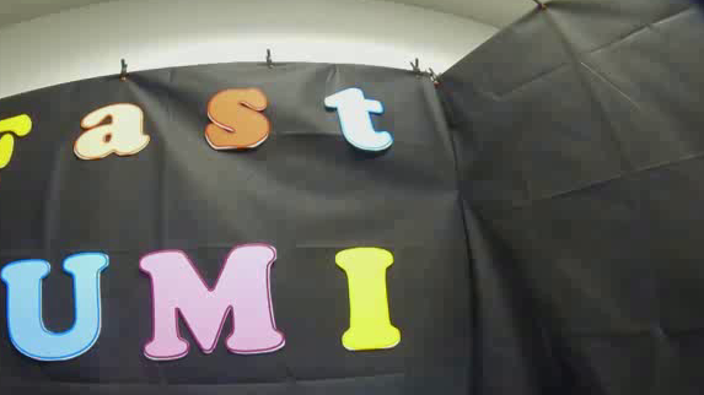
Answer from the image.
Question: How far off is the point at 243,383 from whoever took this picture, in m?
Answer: Looks like 0.830 m.

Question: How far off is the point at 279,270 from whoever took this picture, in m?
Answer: Looks like 0.993 m.

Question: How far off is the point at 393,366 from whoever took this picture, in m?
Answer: Looks like 0.956 m.

